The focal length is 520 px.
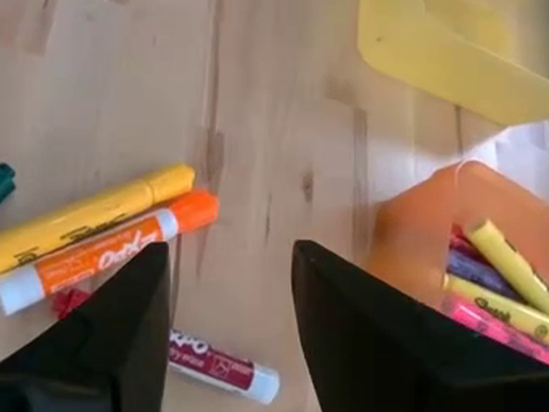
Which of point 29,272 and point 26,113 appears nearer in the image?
point 29,272

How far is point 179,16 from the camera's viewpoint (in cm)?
31.2

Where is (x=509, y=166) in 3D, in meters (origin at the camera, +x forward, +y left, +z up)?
(0.451, -0.185, 0.032)

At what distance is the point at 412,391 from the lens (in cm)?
7.0

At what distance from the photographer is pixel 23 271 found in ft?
0.72

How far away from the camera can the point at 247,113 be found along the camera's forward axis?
1.062 feet

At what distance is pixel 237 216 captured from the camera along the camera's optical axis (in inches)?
11.99

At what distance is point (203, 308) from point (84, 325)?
21.6 centimetres

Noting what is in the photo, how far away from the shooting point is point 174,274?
0.904 ft

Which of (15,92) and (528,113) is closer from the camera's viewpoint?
(15,92)

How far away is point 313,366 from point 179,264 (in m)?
0.18

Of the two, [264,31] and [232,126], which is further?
[264,31]

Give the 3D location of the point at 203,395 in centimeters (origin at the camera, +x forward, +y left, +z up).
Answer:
(27.1, 3.7, -9.7)

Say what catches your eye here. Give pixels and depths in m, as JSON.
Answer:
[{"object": "yellow bin", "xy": [487, 5], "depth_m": 0.479}]

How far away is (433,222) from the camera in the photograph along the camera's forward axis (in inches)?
12.16

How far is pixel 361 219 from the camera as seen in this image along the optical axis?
35.5 cm

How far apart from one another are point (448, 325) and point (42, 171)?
0.732 feet
